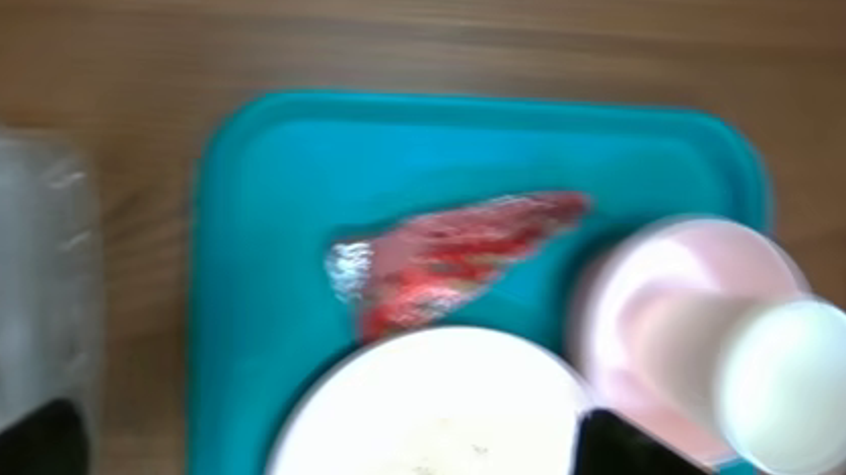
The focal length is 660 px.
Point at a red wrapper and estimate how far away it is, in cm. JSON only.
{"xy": [414, 270], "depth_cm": 33.7}
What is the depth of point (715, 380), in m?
0.278
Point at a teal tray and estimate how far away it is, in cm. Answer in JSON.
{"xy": [327, 161], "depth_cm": 33.8}
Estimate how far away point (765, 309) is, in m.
0.278
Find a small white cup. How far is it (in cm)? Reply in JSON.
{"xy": [765, 368], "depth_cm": 27.5}
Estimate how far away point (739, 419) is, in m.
0.274
